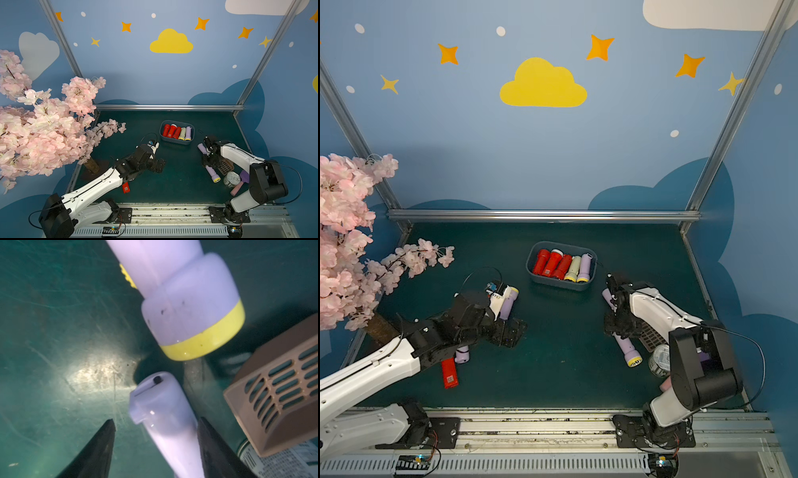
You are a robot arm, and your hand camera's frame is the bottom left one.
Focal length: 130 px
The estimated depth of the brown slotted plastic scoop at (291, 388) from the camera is 0.123 m.
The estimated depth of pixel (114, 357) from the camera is 0.107 m.
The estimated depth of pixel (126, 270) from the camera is 0.063 m.
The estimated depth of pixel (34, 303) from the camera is 0.087 m.
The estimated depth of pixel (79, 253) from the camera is 0.079 m.
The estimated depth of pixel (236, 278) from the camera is 0.093 m.
